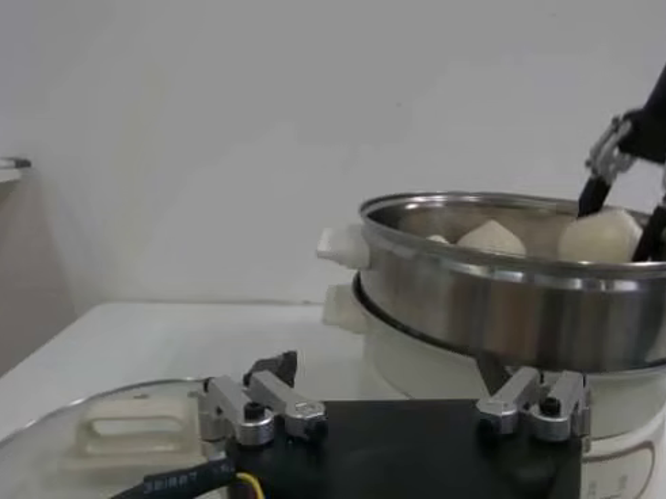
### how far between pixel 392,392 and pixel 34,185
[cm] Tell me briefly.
Pixel 34,185 lies at a distance from pixel 392,392 of about 64.7 cm.

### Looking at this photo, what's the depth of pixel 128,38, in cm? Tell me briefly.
Pixel 128,38 lies at roughly 64.3 cm from the camera.

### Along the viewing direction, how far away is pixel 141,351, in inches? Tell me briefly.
From where the picture was taken, pixel 141,351 is about 23.2 in away.

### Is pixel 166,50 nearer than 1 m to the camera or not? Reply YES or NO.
YES

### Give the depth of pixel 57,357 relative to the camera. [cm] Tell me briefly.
In camera coordinates, pixel 57,357 has a depth of 57.3 cm.

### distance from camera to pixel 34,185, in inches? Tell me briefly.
From the lens, pixel 34,185 is about 27.8 in away.

